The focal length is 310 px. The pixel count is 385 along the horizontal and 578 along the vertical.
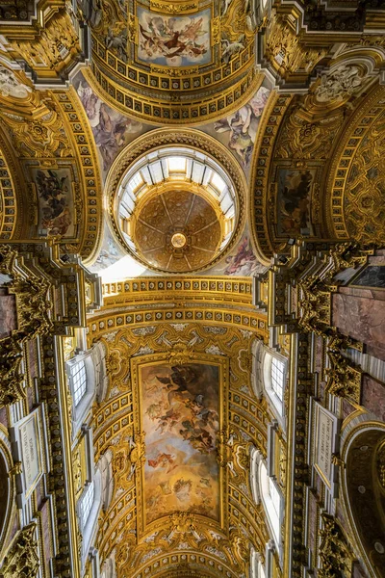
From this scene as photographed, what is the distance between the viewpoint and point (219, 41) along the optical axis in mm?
14016

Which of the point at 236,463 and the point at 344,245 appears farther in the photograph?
the point at 236,463

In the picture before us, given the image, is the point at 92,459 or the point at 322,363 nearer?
the point at 322,363

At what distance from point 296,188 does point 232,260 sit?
460 centimetres

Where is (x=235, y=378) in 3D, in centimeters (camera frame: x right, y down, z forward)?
(244, 507, 1756)

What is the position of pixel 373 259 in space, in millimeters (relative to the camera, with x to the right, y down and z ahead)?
(4466, -723, 7598)

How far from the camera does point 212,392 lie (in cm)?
1838

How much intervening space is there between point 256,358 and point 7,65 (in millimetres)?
15541

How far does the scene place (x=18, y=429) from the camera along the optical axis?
28.6 feet

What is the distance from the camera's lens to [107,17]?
1288 cm

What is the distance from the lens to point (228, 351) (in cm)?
1731

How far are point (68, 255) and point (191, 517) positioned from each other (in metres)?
19.0

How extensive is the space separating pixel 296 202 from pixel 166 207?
785cm

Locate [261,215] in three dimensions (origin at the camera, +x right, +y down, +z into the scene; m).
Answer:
(3.29, -3.52, 14.77)

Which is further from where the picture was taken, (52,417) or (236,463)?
(236,463)

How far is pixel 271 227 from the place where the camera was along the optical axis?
14.9 meters

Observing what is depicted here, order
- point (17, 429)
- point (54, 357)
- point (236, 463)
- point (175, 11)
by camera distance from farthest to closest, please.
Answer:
point (236, 463)
point (175, 11)
point (54, 357)
point (17, 429)

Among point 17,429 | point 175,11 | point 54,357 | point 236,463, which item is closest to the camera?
point 17,429

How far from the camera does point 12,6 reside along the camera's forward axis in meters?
7.99

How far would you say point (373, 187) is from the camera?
1459cm

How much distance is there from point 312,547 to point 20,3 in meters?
18.5

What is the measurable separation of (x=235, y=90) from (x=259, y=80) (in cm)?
161

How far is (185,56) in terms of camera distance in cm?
1466
